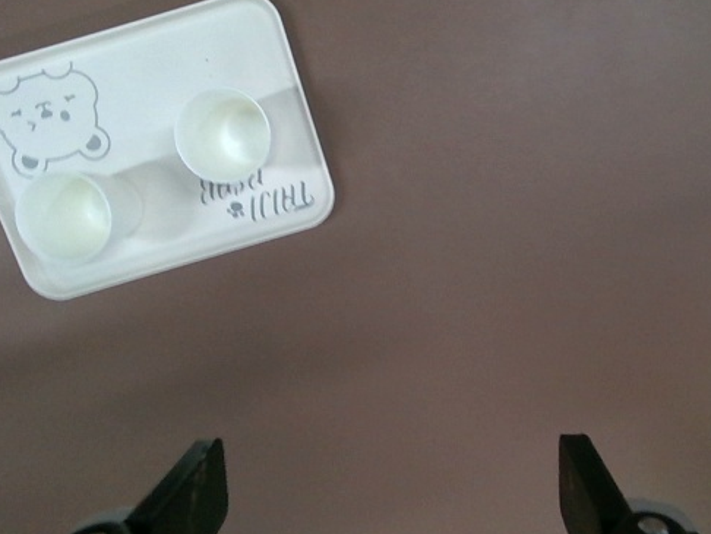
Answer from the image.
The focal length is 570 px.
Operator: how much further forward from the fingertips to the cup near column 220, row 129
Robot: 374 mm
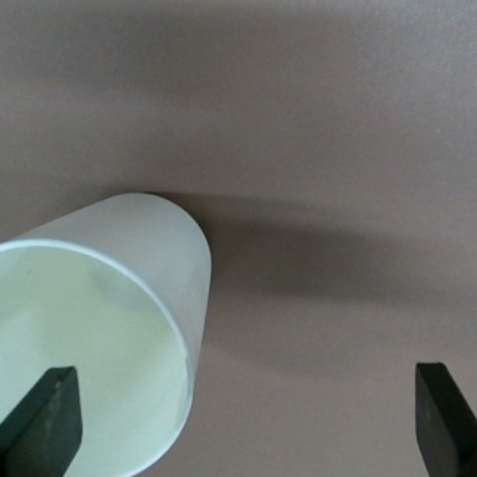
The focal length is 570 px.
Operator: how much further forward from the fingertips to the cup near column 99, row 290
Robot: 70 mm
